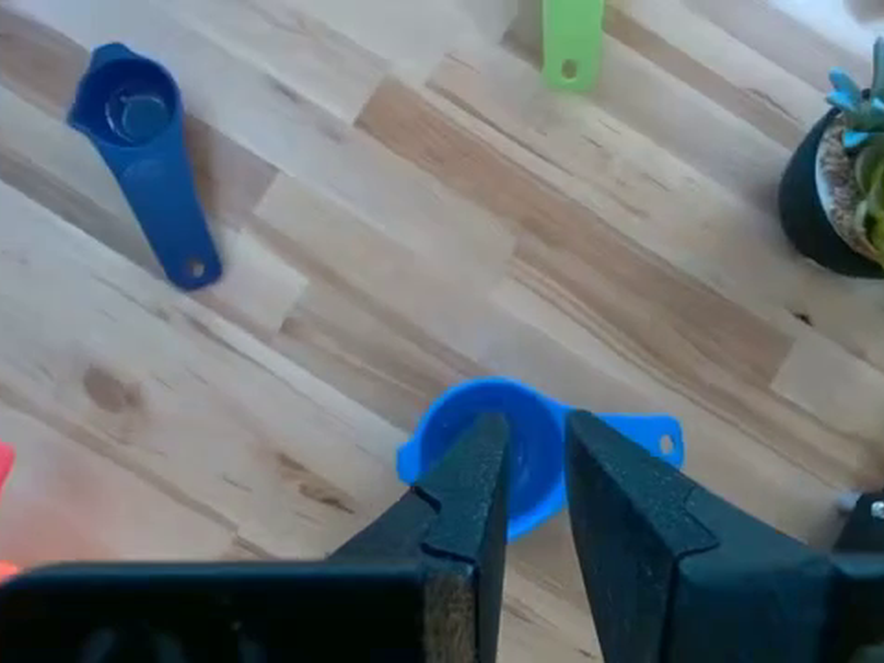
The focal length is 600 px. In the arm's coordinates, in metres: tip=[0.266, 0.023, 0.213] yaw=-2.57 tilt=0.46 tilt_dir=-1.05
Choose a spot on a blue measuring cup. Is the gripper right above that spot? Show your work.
Blue measuring cup: at (533, 450)
Going straight down, the gripper lands at: (493, 405)
Error right in the image ≈ 0.018 m
Error up in the image ≈ -0.021 m
Image right, in the arm's axes = (cos(yaw), sin(yaw)) = (cos(-2.57), sin(-2.57)) = (-0.841, -0.541)
Image up, in the arm's axes = (-sin(yaw), cos(yaw)) = (0.541, -0.841)
Move = error right × image right + error up × image up = 0.018 × (-0.841, -0.541) + (-0.021) × (0.541, -0.841) = (-0.026, 0.008) m
New position = tip + move = (0.266, 0.023) + (-0.026, 0.008) = (0.240, 0.031) m
Length of the move = √((-0.026)² + 0.008²) = 0.027 m
Lined up (within 0.02 m)? 0.027 ≥ 0.02, so no
